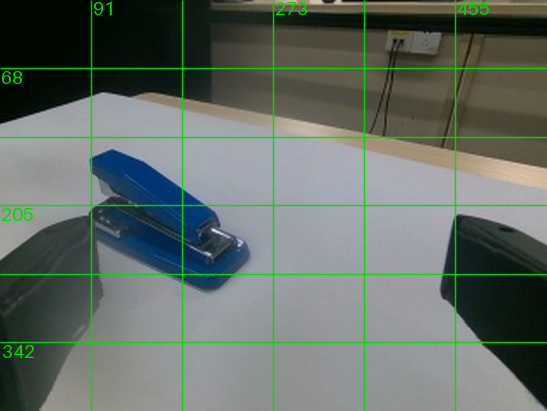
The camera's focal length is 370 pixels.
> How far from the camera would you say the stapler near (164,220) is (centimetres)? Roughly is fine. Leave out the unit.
25
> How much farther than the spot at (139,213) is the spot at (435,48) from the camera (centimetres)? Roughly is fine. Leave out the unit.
106
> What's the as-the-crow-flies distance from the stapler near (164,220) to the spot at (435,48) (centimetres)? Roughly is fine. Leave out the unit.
136
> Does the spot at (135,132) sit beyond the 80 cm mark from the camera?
No
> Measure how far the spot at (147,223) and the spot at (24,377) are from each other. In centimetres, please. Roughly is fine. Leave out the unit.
21
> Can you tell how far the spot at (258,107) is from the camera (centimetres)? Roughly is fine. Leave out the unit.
172
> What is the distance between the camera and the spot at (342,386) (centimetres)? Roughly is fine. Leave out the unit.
19
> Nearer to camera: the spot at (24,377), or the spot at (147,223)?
spot at (24,377)
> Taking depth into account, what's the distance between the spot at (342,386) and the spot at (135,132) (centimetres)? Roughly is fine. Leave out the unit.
41
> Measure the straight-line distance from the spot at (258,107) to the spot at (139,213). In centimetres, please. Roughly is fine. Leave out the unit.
152
